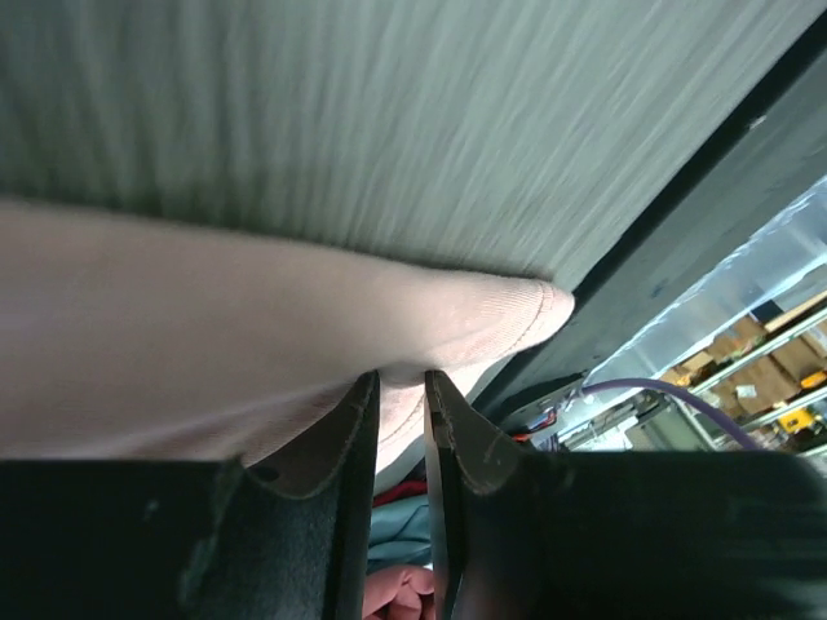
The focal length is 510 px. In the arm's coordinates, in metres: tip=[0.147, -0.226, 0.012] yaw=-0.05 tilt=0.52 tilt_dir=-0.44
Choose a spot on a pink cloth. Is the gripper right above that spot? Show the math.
Pink cloth: at (159, 341)
Going straight down, the gripper lands at: (402, 372)
Gap right in the picture ~ -0.045 m
Gap up in the picture ~ 0.061 m
Picture right, in the arm's axes = (cos(yaw), sin(yaw)) = (cos(-0.05), sin(-0.05)) = (0.999, -0.050)
Picture up, in the arm's axes = (-sin(yaw), cos(yaw)) = (0.050, 0.999)
Move = gap right * picture right + gap up * picture up = -0.045 * (0.999, -0.050) + 0.061 * (0.050, 0.999) = (-0.042, 0.063) m
Target = tip + move = (0.147, -0.226) + (-0.042, 0.063) = (0.105, -0.163) m
Distance to move = sqrt((-0.042)**2 + 0.063**2) = 0.076 m
Lined up (within 0.02 m)? 0.076 >= 0.02, so no
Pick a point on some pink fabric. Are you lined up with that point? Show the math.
Pink fabric: at (397, 590)
Going straight down, the gripper lands at: (402, 372)
Gap right in the picture ~ -0.032 m
Gap up in the picture ~ -0.246 m
Picture right, in the arm's axes = (cos(yaw), sin(yaw)) = (cos(-0.05), sin(-0.05)) = (0.999, -0.050)
Picture up, in the arm's axes = (-sin(yaw), cos(yaw)) = (0.050, 0.999)
Move = gap right * picture right + gap up * picture up = -0.032 * (0.999, -0.050) + (-0.246) * (0.050, 0.999) = (-0.044, -0.244) m
Target = tip + move = (0.147, -0.226) + (-0.044, -0.244) = (0.103, -0.470) m
Distance to move = sqrt((-0.044)**2 + (-0.244)**2) = 0.248 m
Lined up (within 0.02 m)? 0.248 >= 0.02, so no
